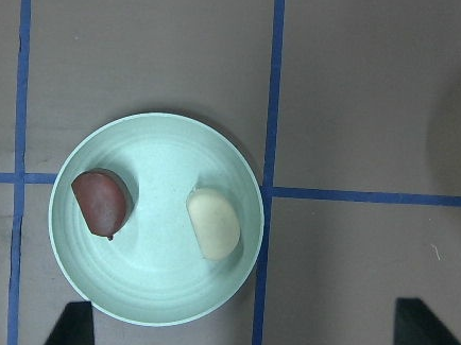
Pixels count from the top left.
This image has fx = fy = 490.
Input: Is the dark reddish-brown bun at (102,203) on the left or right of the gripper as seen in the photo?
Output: left
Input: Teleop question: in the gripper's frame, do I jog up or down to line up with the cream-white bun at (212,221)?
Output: down
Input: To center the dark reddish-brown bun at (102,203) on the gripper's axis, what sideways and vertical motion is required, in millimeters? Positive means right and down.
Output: [-103, 34]
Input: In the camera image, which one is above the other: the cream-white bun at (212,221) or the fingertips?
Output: the cream-white bun at (212,221)
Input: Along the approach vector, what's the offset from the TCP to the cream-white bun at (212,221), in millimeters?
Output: 286
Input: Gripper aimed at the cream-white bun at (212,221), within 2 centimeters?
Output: no
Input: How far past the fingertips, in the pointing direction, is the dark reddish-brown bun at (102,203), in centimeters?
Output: 28.2
